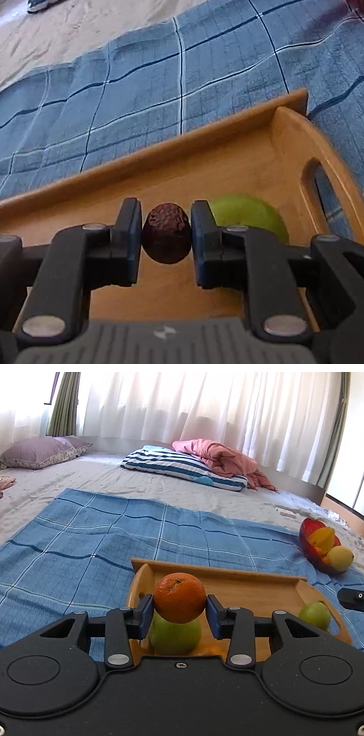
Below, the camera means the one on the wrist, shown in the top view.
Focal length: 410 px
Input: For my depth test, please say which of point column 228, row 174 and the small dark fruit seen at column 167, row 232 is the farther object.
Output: point column 228, row 174
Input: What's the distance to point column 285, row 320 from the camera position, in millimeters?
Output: 64
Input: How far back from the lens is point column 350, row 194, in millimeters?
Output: 224
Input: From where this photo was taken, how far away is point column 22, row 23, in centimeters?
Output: 109.1
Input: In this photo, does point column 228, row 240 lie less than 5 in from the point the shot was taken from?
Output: Yes.
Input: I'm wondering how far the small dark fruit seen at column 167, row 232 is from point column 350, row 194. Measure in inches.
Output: 5.6
